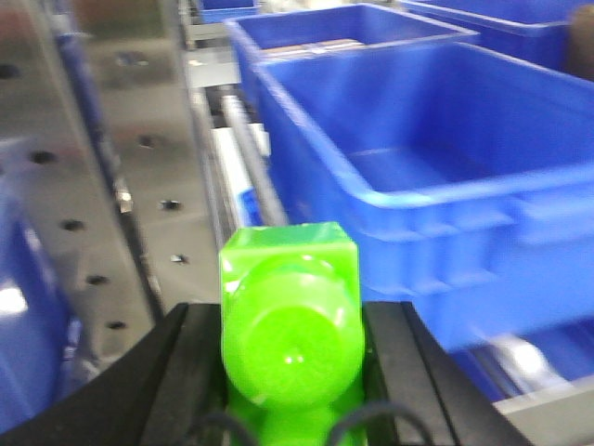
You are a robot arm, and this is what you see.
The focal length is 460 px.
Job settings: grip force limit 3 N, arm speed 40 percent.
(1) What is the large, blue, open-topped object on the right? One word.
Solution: Bin
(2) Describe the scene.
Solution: A bright green object with a rounded front sits between dark gripper fingers at the bottom of the view. Behind it are blue plastic bins, with the one on the right open and looking empty inside. Metal posts with rows of holes stand on the left.
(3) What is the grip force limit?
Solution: 3 N
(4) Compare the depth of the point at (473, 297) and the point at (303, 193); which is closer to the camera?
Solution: Going with the point at (473, 297).
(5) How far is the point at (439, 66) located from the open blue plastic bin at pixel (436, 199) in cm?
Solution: They're about 45.9 centimetres apart.
